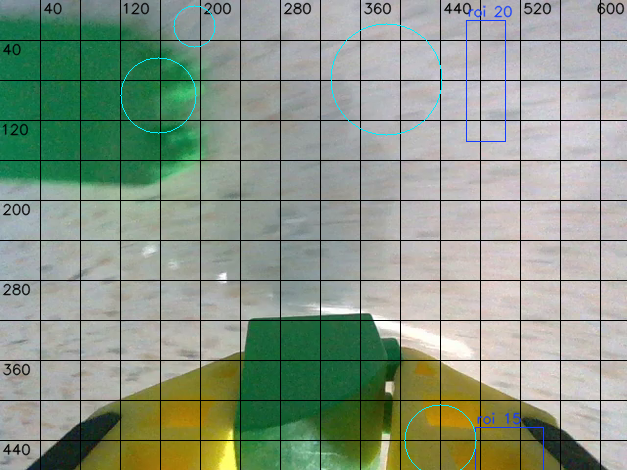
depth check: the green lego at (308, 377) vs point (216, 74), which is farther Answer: Point (216, 74)
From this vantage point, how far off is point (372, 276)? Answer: Approx. 122mm
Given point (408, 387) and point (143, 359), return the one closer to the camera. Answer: Point (408, 387)
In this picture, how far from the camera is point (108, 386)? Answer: Approx. 131mm
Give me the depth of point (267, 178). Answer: Approx. 112mm
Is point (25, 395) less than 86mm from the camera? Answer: No
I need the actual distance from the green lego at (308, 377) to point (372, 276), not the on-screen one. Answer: Approx. 53mm
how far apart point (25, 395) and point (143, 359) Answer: Approx. 44mm
